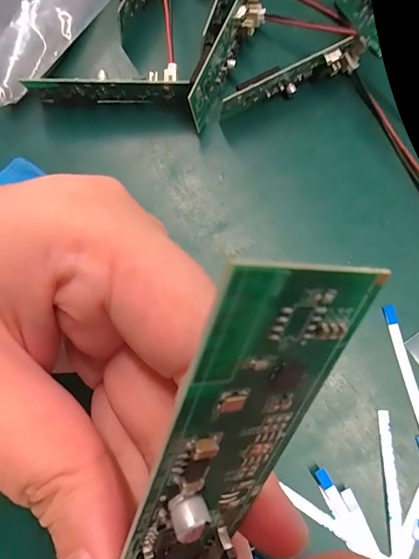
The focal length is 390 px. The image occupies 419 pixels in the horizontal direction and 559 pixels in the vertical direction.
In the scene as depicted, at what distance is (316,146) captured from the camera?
18.6 cm

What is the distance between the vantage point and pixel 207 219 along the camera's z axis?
0.594 ft

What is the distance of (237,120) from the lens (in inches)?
7.58

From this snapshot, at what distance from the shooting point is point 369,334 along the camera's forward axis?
164 millimetres

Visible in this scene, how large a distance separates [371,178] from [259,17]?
9.9 cm

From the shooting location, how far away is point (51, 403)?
75mm

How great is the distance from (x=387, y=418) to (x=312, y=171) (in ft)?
0.37

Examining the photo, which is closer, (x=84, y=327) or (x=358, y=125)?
(x=84, y=327)

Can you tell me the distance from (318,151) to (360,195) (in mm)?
29

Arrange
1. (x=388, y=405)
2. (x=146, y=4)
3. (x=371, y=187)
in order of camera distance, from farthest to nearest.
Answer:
(x=146, y=4), (x=371, y=187), (x=388, y=405)

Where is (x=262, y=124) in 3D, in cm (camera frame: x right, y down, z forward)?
(2.6, -7.6, 19.1)

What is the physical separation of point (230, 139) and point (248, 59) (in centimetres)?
5.0

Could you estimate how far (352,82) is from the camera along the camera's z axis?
0.19 meters

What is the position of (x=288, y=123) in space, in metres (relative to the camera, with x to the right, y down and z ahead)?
(0.039, -0.077, 0.191)

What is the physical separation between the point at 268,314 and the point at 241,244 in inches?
5.45

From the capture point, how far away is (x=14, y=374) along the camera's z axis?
0.07m

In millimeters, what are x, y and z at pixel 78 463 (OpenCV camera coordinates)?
(-24, 34, 71)

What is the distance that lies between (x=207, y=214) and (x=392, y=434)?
0.400 ft

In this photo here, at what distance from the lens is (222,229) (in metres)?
0.18

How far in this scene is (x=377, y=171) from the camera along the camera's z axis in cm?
18.2

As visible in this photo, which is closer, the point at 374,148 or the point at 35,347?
the point at 35,347

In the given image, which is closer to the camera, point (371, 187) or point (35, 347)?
point (35, 347)

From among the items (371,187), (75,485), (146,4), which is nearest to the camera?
(75,485)
